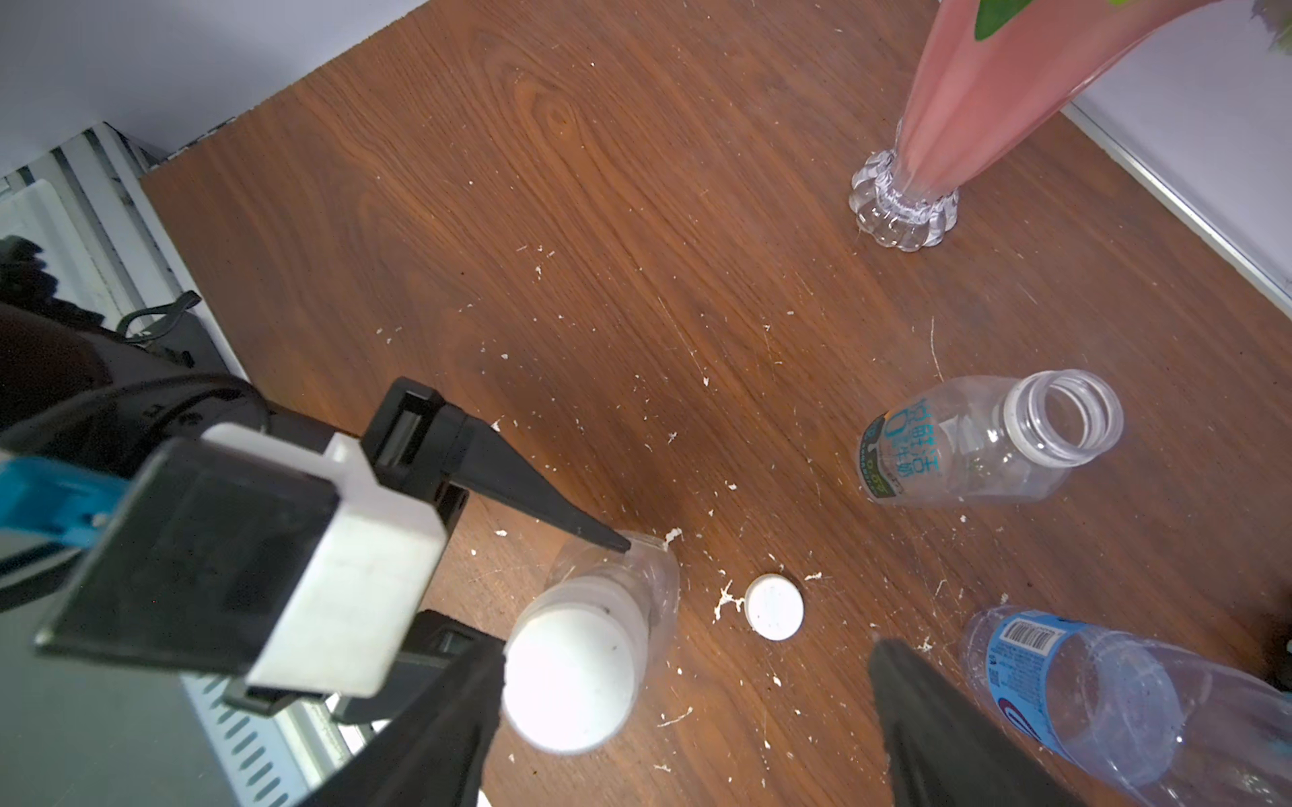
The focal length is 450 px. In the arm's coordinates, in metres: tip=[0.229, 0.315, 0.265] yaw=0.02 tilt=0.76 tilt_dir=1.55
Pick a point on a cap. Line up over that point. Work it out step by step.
Cap: at (570, 670)
Going straight down, the gripper lands at: (655, 587)
Gap right in the picture: about -0.027 m
Gap up in the picture: about -0.010 m
Picture right, in the arm's axes = (cos(yaw), sin(yaw)) = (cos(0.02), sin(0.02)) = (1.000, 0.020)
Picture up, in the arm's axes = (-sin(yaw), cos(yaw)) = (-0.020, 1.000)
Move = gap right * picture right + gap up * picture up = -0.027 * (1.000, 0.020) + (-0.010) * (-0.020, 1.000) = (-0.027, -0.011) m
Goal = tip + move = (0.229, 0.315) + (-0.027, -0.011) = (0.202, 0.304) m
Distance to move = sqrt((-0.027)^2 + (-0.011)^2) = 0.029 m
Lined up already (within 0.02 m)? 0.029 >= 0.02, so no
